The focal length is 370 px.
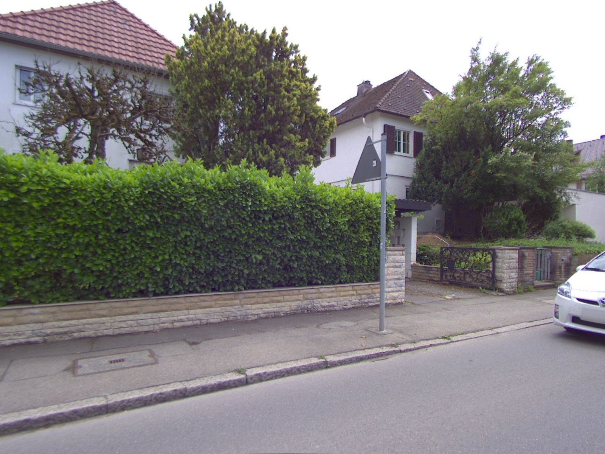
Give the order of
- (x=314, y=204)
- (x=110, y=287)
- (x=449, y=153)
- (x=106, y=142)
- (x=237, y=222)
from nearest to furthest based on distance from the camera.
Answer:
(x=110, y=287) < (x=237, y=222) < (x=314, y=204) < (x=106, y=142) < (x=449, y=153)

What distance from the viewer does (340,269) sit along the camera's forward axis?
7.17m

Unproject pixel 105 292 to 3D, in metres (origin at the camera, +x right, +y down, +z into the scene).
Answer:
(-2.75, 0.88, 5.11)

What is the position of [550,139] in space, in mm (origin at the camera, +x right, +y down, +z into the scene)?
(9266, -3142, 14233)

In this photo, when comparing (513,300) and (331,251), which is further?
(513,300)

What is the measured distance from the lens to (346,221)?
6990 millimetres

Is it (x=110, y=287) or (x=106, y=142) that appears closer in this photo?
(x=110, y=287)

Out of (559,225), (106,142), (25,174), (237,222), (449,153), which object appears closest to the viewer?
(25,174)

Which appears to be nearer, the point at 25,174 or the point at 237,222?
the point at 25,174

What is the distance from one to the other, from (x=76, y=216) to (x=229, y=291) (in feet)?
7.85

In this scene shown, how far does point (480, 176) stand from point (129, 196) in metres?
13.8

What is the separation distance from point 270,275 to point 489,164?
1183 cm

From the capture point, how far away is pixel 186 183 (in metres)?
5.29

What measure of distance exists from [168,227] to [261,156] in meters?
4.72

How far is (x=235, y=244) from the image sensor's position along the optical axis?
589cm

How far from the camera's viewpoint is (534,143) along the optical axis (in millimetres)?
14563

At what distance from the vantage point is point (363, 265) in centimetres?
740

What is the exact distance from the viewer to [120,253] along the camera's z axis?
4.94 metres

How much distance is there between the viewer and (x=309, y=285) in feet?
21.9

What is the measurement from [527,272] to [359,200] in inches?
251

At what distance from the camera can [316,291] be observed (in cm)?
678

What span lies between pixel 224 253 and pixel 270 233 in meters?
0.82

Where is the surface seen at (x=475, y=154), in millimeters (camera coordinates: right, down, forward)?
(7623, -3054, 16714)
